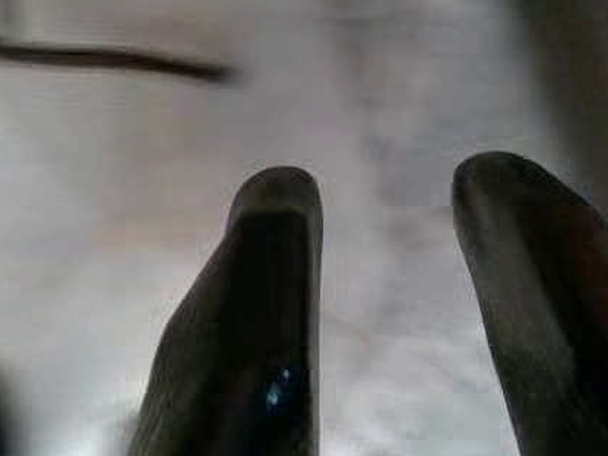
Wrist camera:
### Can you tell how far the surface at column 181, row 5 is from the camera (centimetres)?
That's 78.6 cm.

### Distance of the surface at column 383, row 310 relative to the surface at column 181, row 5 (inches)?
19.1 in

